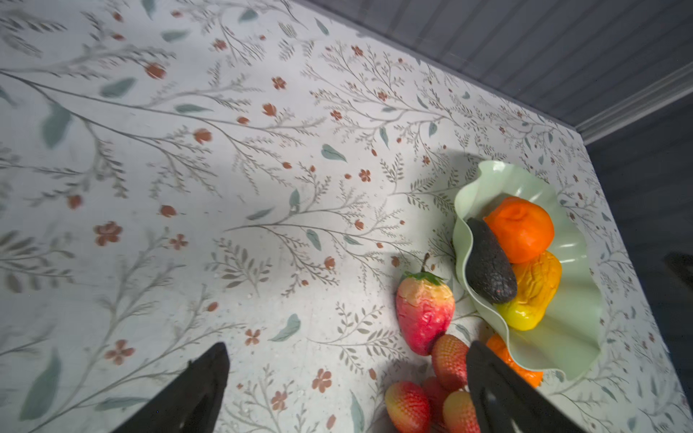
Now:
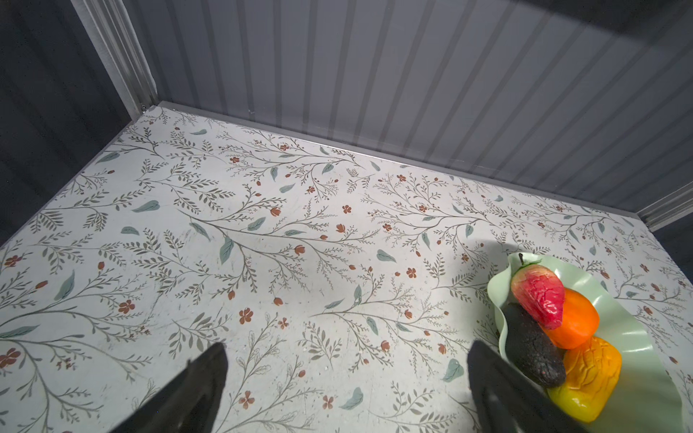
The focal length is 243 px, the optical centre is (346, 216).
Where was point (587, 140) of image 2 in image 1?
[569, 29]
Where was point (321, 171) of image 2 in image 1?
[236, 19]
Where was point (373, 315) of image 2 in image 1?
[314, 227]
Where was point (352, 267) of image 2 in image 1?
[287, 166]
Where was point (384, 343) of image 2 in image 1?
[329, 260]
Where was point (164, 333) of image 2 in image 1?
out of view
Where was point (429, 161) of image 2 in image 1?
[392, 37]
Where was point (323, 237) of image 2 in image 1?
[242, 120]
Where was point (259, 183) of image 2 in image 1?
[119, 17]
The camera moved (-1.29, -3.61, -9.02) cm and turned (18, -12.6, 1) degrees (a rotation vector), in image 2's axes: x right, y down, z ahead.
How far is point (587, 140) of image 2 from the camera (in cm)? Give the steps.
In image 1: (569, 29)
Lens distortion: small, but non-square pixels can throw off triangulation
Estimated depth ≈ 49.4 cm
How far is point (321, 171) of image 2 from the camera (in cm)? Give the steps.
In image 1: (236, 19)
Lens distortion: small, but non-square pixels can throw off triangulation
Estimated depth ≈ 45.4 cm
